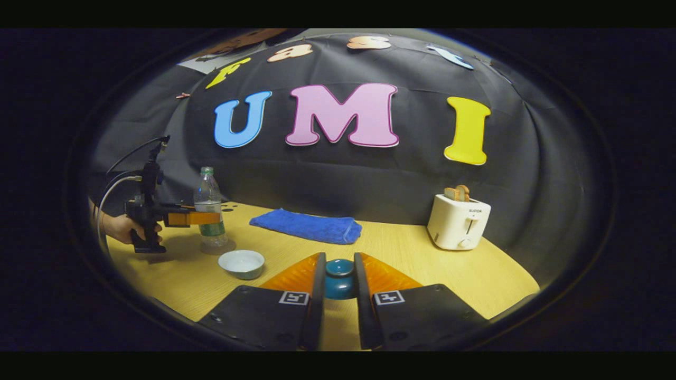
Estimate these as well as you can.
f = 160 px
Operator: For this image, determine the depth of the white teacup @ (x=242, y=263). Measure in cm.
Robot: 23.8
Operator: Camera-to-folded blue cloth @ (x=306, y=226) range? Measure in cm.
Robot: 47.8
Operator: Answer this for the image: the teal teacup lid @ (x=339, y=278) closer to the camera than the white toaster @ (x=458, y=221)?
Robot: Yes.
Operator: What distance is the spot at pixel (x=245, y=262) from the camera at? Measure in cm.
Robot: 24.3
